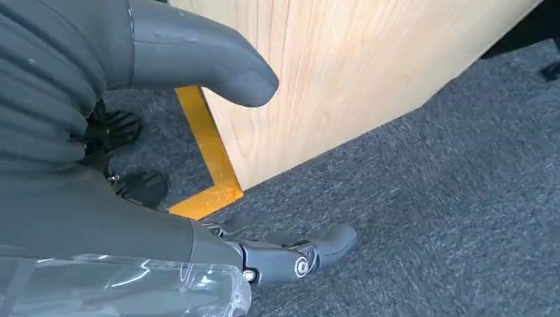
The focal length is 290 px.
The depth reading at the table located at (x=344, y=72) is 14.4 inches.
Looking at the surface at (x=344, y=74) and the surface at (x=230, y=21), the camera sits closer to the surface at (x=230, y=21).
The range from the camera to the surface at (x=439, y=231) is 26.9 inches.
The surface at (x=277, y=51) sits 10.3 inches from the camera.
